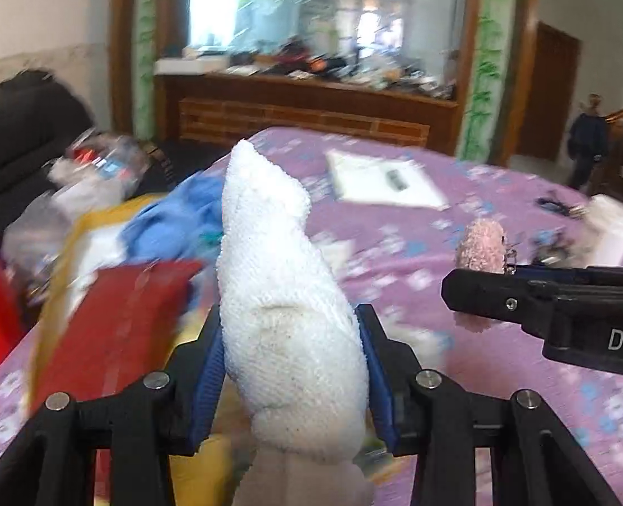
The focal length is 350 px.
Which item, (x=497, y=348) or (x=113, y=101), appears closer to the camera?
(x=497, y=348)

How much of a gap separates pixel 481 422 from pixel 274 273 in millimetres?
71

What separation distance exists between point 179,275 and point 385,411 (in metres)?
0.167

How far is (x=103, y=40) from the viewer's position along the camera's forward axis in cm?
127.7

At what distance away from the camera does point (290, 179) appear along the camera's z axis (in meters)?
0.130

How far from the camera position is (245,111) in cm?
122.0

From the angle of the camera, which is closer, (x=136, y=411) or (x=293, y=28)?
(x=136, y=411)

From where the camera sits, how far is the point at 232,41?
1278 mm

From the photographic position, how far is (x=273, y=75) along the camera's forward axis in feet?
3.790

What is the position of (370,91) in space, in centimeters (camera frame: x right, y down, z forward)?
(21.7, -57.4, 113.2)

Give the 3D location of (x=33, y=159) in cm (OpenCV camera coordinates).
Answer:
(-90.5, -28.5, 82.6)

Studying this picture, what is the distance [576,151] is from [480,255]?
3578mm

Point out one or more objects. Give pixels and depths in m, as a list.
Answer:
- rolled white cloth (282, 293): 0.098 m
- red packets (115, 326): 0.167 m

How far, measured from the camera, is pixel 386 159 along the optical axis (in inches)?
25.75

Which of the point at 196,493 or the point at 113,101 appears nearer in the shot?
the point at 196,493

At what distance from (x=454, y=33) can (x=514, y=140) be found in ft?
1.671

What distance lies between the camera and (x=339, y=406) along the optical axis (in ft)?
0.252

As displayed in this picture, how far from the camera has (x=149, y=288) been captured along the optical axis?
194 millimetres
